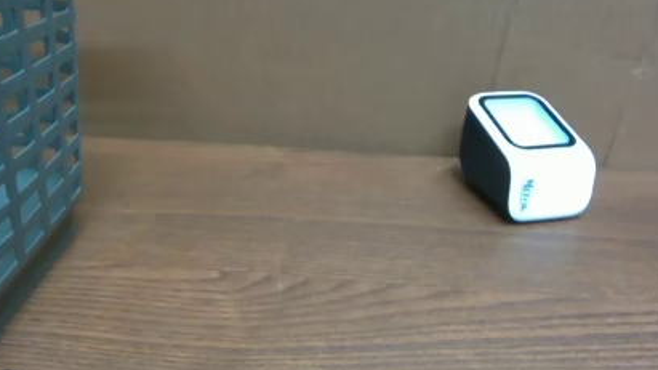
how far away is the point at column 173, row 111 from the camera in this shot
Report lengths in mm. Around 630 mm.
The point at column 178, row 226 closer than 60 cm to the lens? Yes.
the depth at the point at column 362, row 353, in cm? It's about 33.4 cm away.
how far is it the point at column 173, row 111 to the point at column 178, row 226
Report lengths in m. ~0.223 m
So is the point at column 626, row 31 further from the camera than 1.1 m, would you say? No.
